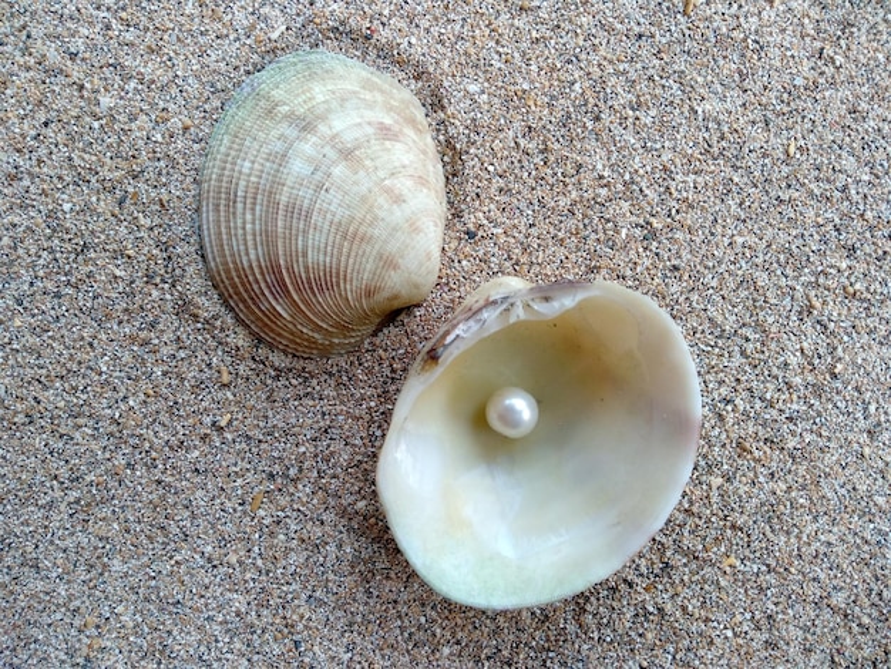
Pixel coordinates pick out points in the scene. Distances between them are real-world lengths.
A straight line from the spot at pixel (369, 2) to the spot at pixel (728, 513) would be 9.0 centimetres long.
The image puts the spot at pixel (269, 557) at a depth of 15.0 centimetres.
From where the picture was taken, the brown striped shell pattern at (320, 202) is about 14.2 centimetres away.
The estimated depth of the white pearl at (511, 412) from the camera is 14.1 centimetres.
The spot at pixel (369, 2) is at a depth of 15.0 centimetres.
From the lens, the seashell at (540, 440) is about 15.0 centimetres away.
The spot at pixel (728, 513) has a depth from the camera of 15.5 centimetres.
The vector from the brown striped shell pattern at (320, 202) to the white pearl at (511, 412) has a length of 3.8 centimetres.
